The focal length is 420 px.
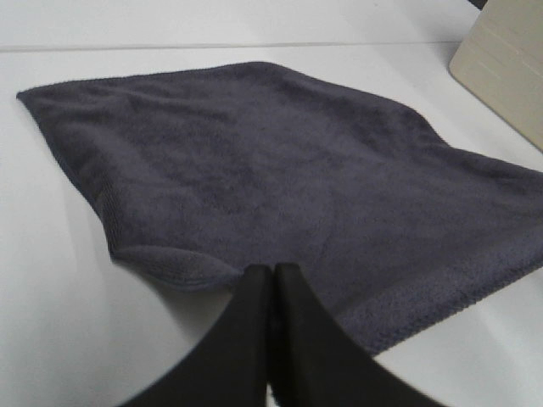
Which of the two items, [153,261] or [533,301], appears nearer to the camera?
[153,261]

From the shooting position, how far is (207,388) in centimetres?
6.3

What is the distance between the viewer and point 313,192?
1.046 ft

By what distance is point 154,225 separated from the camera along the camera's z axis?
259 mm

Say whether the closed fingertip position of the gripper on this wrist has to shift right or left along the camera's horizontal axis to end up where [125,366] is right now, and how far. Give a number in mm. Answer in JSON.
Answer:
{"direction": "left", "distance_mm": 72}

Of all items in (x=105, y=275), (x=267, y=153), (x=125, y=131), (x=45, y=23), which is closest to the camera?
(x=105, y=275)

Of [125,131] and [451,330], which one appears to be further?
[125,131]

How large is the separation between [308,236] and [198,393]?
0.756 ft

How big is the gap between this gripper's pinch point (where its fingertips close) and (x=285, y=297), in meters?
0.026

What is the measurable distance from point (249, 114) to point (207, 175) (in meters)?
0.088

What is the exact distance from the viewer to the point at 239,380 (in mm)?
65

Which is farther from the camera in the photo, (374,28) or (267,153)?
(374,28)

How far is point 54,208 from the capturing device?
25.8cm

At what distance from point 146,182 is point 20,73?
0.475 ft

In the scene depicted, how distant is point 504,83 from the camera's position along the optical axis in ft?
1.635

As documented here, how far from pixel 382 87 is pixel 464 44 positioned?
0.468 feet

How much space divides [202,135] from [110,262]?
127 mm

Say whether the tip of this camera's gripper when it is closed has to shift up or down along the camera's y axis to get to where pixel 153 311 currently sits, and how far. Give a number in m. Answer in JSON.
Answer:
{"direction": "down", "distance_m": 0.038}

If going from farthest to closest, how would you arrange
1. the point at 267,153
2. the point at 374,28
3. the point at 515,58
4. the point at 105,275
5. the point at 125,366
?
the point at 374,28 → the point at 515,58 → the point at 267,153 → the point at 105,275 → the point at 125,366

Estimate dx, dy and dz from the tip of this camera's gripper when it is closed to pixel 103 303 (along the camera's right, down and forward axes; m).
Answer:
(-0.090, 0.032, 0.108)

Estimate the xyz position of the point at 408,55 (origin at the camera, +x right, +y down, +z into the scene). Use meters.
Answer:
(0.183, -0.172, 0.558)

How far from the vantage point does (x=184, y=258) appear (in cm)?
24.0

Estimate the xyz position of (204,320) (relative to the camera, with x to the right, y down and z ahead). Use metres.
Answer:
(-0.037, 0.077, 0.238)

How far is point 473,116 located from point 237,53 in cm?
28.7

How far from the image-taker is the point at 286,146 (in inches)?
13.78

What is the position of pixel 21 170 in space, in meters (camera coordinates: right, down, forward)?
(-0.158, -0.010, 0.269)

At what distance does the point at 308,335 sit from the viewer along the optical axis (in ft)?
0.264
